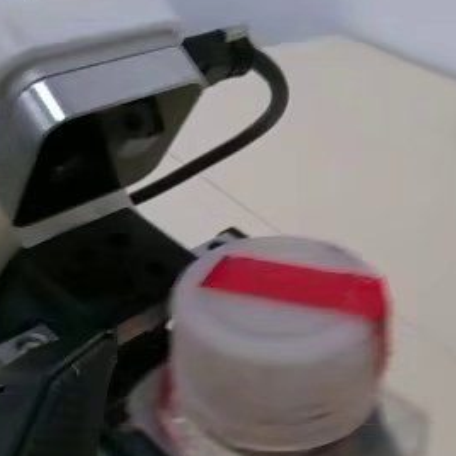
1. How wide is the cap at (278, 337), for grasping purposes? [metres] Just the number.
0.037
